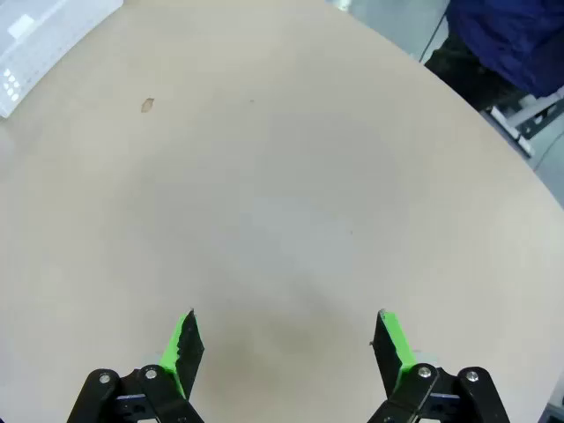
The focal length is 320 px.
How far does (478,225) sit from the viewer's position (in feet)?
0.94

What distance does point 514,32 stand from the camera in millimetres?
392

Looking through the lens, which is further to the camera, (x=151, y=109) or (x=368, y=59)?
(x=368, y=59)

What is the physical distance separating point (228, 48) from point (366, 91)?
14.4cm

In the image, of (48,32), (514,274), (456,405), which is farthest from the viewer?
(514,274)

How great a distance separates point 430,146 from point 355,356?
21.3cm

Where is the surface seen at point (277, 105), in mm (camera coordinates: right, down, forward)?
(-6, -107, 277)

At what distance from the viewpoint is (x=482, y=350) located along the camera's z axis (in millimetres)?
264

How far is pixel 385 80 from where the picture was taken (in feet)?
0.99

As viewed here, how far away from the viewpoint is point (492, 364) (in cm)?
26.2

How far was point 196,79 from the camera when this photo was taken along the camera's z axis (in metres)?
0.27

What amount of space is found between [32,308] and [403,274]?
0.33m

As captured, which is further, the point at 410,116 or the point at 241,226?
the point at 410,116

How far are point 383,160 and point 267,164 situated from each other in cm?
10.8

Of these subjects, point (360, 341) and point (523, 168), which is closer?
point (360, 341)

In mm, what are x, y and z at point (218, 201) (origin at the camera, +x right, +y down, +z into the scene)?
(-52, -18, 255)

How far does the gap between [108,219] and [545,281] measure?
1.545ft

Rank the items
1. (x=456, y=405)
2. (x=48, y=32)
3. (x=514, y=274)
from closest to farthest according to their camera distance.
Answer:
(x=456, y=405), (x=48, y=32), (x=514, y=274)

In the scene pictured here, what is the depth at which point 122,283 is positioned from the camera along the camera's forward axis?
0.759ft

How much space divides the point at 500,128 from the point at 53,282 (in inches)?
79.21

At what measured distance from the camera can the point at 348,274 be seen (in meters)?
0.26

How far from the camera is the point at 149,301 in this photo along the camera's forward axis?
23.2 centimetres

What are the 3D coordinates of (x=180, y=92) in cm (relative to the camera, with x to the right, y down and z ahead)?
(-9.5, -12.0, 26.7)
